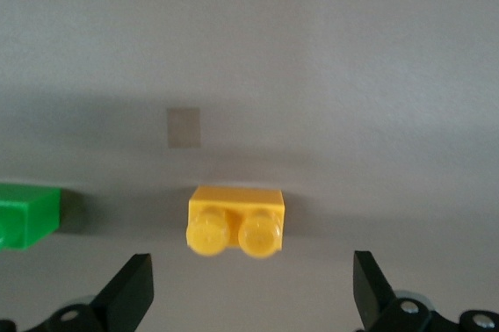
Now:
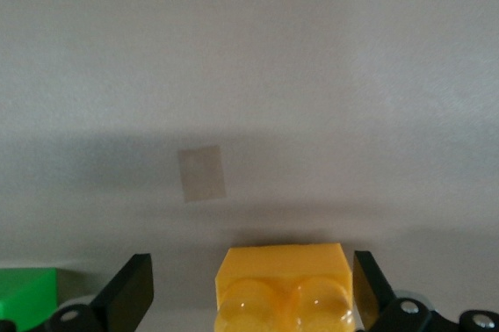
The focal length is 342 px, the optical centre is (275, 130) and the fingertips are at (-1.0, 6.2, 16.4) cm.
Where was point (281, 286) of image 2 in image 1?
[234, 212]
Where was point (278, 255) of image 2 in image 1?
[235, 192]
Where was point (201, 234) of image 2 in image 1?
[179, 172]
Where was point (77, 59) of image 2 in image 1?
[92, 25]
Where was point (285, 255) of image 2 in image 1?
[240, 193]
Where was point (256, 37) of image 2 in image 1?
[237, 29]
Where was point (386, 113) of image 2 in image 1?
[326, 100]
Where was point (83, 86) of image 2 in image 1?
[94, 48]
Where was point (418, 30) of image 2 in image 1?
[358, 41]
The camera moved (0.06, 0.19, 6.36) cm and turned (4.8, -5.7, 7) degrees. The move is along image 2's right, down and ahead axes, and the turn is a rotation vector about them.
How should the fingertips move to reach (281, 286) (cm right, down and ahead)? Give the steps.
In image 1: (234, 212)
Lens distortion: small
Corrected for the turn = (234, 212) rotated by (-4.8, 5.7, -7) degrees = (280, 245)
Shift in y = 245 - 286 = -41 px
Pixels from centre = 245 - 130 = 115 px
Depth = (focal length * move down - pixels from centre * move ahead) / shift = (342 * 0.19 - 115 * 6.36) / (-41) = (64.98 - 731.4) / (-41) = -666.42 / (-41) = 16.3 cm
Right of the camera = (x - centre x) * depth / focal length = (281 - 275) * 16.3 / 342 = 0.3 cm
Down from the camera = (y - centre y) * depth / focal length = (286 - 130) * 16.3 / 342 = 7.4 cm
Offset = (right, down, depth) - fingertips = (0.3, 7.4, 16.3) - (-1.0, 6.2, 16.4) = (1.3, 1.2, -0.1) cm
Between the fingers? maybe
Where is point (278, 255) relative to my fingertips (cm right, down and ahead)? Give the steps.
In image 1: (235, 192)
Lens distortion: small
Corrected for the turn = (235, 192) rotated by (-4.8, 5.7, -7) degrees = (278, 224)
Shift in y = 224 - 255 = -31 px
Pixels from centre = 224 - 130 = 94 px
Depth = (focal length * move down - pixels from centre * move ahead) / shift = (342 * 0.19 - 94 * 6.36) / (-31) = (64.98 - 597.84) / (-31) = -532.86 / (-31) = 17.2 cm
Right of the camera = (x - centre x) * depth / focal length = (278 - 275) * 17.2 / 342 = 0.2 cm
Down from the camera = (y - centre y) * depth / focal length = (255 - 130) * 17.2 / 342 = 6.3 cm
Offset = (right, down, depth) - fingertips = (0.2, 6.3, 17.2) - (-1.0, 6.2, 16.4) = (1.2, 0.1, 0.8) cm
Between the fingers? maybe
